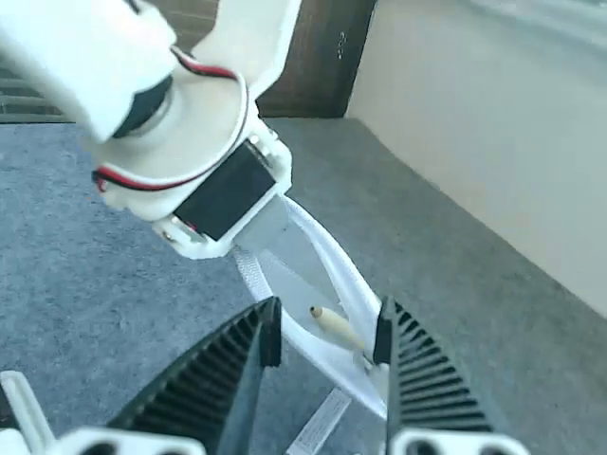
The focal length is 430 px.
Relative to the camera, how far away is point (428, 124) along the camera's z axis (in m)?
0.629

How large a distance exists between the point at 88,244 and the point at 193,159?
0.279m

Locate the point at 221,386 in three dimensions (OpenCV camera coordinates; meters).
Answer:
(-0.020, 0.034, 0.091)

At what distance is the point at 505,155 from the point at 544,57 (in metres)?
0.117

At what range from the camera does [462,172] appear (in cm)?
59.1

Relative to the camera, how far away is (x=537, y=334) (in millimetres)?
423

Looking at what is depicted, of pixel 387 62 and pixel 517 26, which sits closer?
pixel 517 26

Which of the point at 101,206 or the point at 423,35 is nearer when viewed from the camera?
the point at 101,206

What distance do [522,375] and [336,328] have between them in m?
0.268

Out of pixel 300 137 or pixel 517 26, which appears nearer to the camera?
pixel 517 26

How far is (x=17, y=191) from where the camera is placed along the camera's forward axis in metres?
0.417

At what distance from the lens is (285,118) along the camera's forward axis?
70.3 cm

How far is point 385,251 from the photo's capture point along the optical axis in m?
0.474

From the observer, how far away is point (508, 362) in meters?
0.384

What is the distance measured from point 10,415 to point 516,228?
1.737 ft

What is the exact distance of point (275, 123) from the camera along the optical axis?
0.680 m

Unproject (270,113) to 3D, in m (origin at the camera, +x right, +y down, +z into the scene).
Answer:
(-0.079, -0.204, 0.762)

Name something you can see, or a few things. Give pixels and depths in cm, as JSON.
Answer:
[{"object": "cream rod", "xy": [335, 327], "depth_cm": 18.8}]
